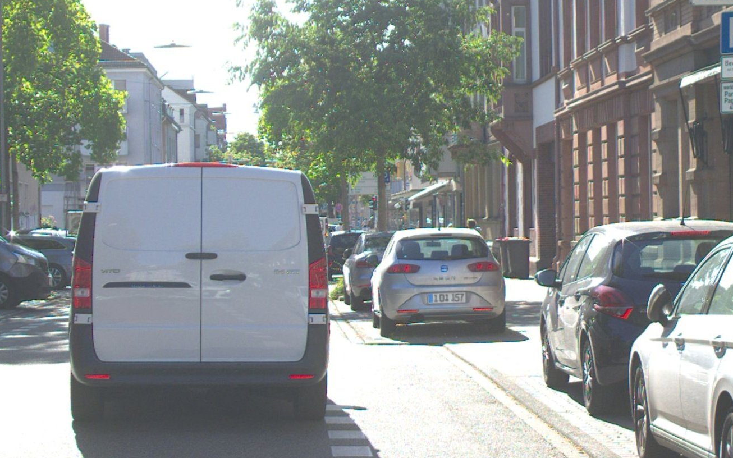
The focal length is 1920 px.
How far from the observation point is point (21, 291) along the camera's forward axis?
37.4 meters

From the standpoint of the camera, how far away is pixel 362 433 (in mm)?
13487

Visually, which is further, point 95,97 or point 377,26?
point 95,97

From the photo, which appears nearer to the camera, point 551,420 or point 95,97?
point 551,420

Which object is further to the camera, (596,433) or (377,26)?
(377,26)

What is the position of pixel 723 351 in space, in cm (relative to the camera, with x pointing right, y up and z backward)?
(174, -59, -935)

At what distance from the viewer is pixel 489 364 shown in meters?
20.4

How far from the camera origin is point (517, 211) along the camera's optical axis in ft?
192

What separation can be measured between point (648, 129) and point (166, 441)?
25.5 meters

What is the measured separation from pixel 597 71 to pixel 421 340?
18.9 m

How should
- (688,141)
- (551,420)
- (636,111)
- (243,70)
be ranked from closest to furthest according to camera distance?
(551,420) → (688,141) → (636,111) → (243,70)

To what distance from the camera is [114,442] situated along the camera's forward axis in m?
12.8

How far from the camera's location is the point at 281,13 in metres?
42.2

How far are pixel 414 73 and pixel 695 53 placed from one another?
7.68m

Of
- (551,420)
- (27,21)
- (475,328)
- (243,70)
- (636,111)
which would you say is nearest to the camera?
(551,420)

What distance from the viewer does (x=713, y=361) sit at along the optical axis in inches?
382

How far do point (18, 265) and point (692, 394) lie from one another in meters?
28.0

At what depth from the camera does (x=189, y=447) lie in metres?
12.7

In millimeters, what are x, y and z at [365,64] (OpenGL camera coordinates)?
(-20, 3473, -40885)

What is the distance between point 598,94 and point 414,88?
4146 millimetres

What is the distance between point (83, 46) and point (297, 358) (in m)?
34.1

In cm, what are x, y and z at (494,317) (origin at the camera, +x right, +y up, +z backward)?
(175, -121, -2626)

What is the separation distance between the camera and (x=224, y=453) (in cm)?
1224
